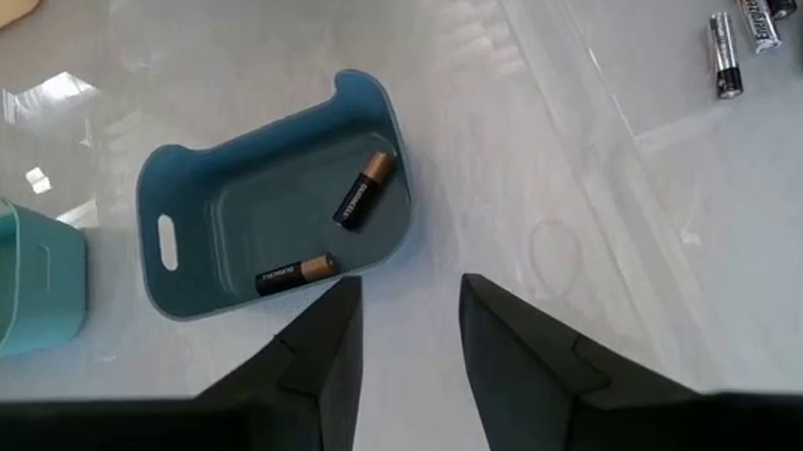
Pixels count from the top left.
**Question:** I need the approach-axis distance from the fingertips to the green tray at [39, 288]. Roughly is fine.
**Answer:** 7 in.

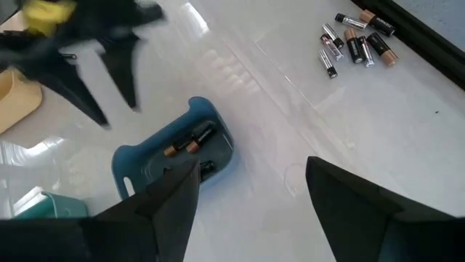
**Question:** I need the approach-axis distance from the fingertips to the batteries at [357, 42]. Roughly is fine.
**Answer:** 9 in.

